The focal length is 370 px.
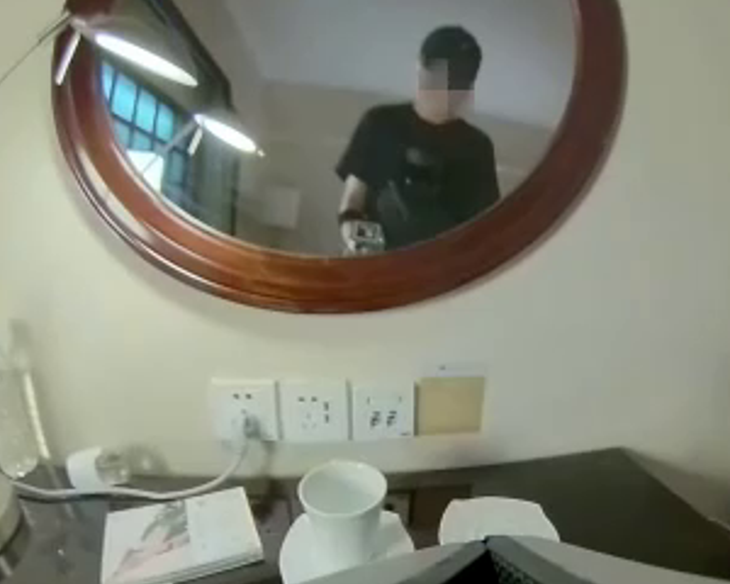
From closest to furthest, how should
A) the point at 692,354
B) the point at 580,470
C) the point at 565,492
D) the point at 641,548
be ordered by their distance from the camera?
the point at 641,548, the point at 565,492, the point at 580,470, the point at 692,354

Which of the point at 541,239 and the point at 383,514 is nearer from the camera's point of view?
the point at 383,514

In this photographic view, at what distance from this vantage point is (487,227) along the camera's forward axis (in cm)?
46.3

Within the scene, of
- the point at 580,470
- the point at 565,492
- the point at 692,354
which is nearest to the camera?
the point at 565,492

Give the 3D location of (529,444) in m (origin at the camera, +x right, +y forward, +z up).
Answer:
(0.260, 0.523, -0.250)

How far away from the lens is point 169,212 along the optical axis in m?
0.45

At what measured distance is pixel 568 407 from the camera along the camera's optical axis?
0.52 metres

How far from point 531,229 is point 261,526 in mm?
514

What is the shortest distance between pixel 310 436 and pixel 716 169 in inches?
33.05

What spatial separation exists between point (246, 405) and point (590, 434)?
0.56m

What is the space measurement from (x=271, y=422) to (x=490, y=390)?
0.32m

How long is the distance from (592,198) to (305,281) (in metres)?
0.43

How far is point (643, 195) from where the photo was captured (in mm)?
479

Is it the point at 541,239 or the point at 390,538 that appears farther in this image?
the point at 541,239

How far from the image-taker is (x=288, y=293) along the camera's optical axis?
462 millimetres

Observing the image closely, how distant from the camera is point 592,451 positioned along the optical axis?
52.5 centimetres

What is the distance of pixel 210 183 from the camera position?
1.504 ft

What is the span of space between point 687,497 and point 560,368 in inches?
22.88

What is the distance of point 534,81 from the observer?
45.4 cm

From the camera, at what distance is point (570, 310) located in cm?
49.9

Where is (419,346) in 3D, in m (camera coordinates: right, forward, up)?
(0.073, 0.501, -0.075)

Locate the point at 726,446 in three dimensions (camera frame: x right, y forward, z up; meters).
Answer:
(0.854, 0.549, -0.361)

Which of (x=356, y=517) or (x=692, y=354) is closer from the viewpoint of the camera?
(x=356, y=517)
